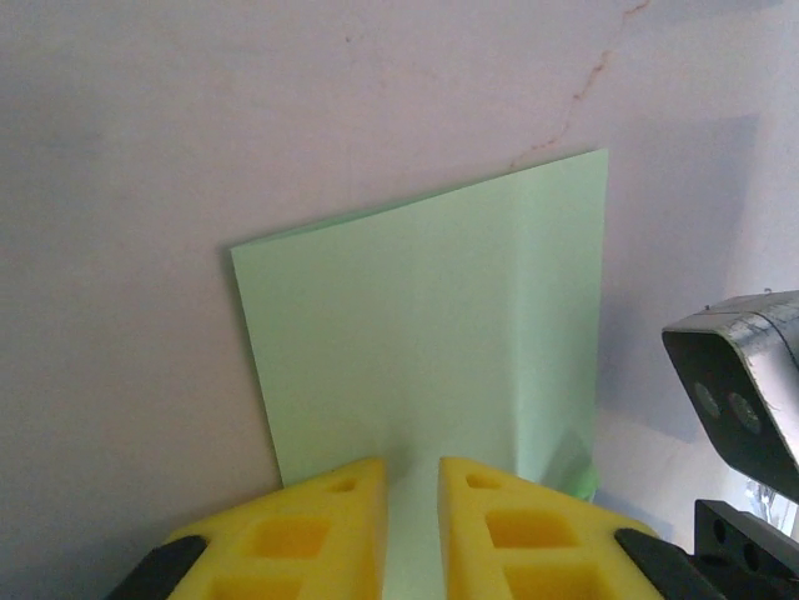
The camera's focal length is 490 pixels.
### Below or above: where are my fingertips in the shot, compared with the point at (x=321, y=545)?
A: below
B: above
B

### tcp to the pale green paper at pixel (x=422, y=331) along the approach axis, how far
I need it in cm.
1.2 cm

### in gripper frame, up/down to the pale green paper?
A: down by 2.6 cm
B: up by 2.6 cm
B

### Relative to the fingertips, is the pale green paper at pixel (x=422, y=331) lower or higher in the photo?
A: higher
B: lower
A

